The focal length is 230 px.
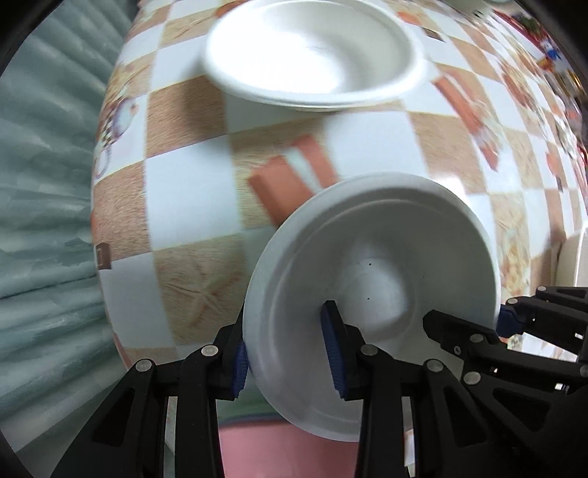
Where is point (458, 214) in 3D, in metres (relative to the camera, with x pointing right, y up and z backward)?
(0.078, 0.016, -0.081)

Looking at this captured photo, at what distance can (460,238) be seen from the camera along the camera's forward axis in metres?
0.088

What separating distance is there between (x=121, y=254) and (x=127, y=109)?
121mm

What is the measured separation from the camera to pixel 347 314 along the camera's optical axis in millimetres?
122

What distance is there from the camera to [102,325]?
0.415 ft

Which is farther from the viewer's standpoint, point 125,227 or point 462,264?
point 125,227

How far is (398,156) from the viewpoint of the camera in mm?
121

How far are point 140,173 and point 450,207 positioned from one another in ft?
0.602

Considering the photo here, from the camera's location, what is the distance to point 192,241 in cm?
12.7

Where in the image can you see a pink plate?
(287, 452)

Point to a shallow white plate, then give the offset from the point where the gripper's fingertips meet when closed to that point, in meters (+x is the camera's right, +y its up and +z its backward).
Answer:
[386,265], offset (0.055, 0.026, 0.011)

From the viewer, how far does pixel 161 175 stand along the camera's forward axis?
0.410 ft

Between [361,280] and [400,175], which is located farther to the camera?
[361,280]

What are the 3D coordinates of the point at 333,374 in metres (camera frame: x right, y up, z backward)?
(0.017, -0.049, -0.077)

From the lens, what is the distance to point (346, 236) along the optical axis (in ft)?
0.370

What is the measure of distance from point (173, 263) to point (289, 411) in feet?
0.349

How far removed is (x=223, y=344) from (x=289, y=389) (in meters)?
0.040

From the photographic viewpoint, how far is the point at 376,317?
4.79 inches

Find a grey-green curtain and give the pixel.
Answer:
(43, 183)

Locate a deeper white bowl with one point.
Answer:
(312, 55)
